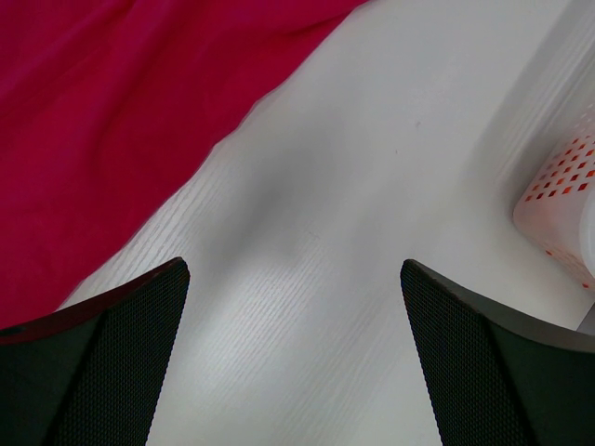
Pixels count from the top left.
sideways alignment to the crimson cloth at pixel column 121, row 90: 11.3 cm left
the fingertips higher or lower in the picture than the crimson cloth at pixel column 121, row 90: lower
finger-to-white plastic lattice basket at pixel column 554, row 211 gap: 20.2 cm
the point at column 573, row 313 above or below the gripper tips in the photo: below
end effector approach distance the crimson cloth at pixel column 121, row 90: 13.3 cm
